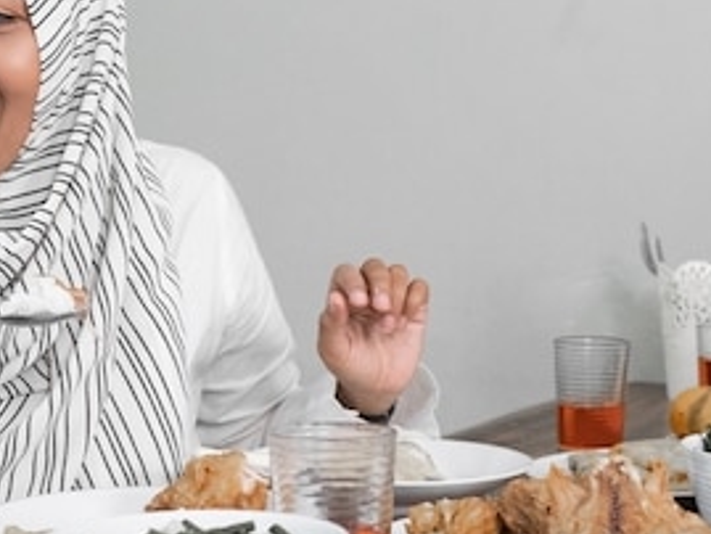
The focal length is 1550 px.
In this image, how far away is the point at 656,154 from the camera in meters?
2.51

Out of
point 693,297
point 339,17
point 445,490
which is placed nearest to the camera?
point 445,490

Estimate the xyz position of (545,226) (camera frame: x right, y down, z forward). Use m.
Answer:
(0.31, -0.07, 2.59)

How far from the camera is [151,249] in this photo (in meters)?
1.70

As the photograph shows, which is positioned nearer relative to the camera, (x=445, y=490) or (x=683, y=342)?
(x=445, y=490)

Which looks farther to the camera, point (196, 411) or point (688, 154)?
point (688, 154)

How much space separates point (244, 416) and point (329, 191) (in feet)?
2.99

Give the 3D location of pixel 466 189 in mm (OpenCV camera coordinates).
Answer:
(184, -131, 2638)

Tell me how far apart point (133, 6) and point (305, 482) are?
200cm

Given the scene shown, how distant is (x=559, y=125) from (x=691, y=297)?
46 cm

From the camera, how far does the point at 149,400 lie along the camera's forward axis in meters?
1.61

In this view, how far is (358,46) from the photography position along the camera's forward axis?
2691 mm

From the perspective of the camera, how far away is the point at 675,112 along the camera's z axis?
2488 millimetres

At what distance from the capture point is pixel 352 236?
2.74 metres

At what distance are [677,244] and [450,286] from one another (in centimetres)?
39

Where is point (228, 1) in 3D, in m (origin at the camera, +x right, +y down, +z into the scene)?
(-0.23, -0.48, 2.80)

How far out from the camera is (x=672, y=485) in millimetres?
1354

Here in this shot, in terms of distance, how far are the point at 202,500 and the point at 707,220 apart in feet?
5.08

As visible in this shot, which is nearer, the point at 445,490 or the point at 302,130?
the point at 445,490

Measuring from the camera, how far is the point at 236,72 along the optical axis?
280 centimetres

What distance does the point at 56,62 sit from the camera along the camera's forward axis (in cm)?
166

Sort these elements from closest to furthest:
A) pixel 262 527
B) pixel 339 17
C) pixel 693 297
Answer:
pixel 262 527
pixel 693 297
pixel 339 17

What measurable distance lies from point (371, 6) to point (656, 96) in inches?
20.1
